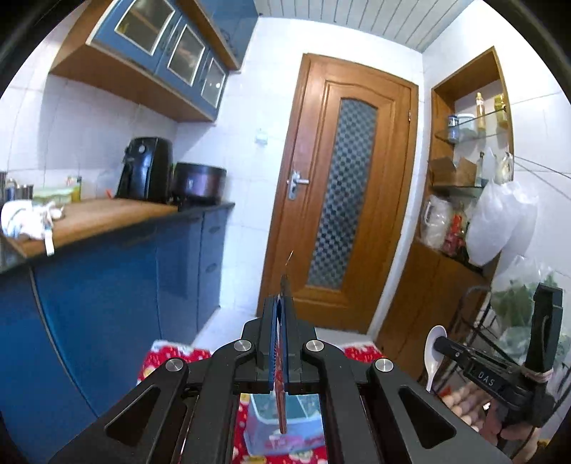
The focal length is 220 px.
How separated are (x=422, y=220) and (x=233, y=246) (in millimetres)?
1234

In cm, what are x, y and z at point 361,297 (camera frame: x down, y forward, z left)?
(37.3, 146.7, -56.9)

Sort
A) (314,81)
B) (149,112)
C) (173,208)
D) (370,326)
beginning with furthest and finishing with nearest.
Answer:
(370,326) > (314,81) > (149,112) > (173,208)

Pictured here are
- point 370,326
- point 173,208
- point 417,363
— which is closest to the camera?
point 173,208

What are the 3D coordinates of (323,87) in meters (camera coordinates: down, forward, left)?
(-1.025, 1.156, -0.278)

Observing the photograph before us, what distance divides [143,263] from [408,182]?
5.000ft

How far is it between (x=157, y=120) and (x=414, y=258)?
1.798 m

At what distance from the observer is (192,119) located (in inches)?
47.81

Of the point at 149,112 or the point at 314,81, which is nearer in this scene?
the point at 149,112

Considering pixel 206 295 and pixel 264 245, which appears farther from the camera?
pixel 264 245

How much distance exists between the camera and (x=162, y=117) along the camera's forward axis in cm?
108.7

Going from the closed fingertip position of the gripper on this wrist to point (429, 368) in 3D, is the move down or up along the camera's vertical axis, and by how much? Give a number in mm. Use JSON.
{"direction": "down", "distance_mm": 112}

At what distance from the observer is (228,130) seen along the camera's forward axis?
1293 mm

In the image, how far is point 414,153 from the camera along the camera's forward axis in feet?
3.978

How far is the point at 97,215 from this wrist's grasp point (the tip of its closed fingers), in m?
0.587

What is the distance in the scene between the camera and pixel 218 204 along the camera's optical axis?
1205mm

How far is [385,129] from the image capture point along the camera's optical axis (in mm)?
1195

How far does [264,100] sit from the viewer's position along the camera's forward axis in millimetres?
1226

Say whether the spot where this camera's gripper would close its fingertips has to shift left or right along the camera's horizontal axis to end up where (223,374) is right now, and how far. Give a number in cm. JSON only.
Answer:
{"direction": "left", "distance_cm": 1.9}

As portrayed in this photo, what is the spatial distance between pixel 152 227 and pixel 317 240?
1.017 metres

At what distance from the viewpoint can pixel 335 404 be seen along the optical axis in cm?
5.2

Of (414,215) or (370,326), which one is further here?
(370,326)

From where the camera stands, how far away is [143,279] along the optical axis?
61.5cm

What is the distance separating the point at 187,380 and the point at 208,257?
1.208m

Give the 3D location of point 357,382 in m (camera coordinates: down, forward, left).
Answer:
(0.049, 0.064, -0.027)

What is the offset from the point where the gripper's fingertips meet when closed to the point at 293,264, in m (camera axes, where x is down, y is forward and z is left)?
(0.097, 1.315, -0.078)

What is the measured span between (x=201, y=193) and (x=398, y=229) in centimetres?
125.4
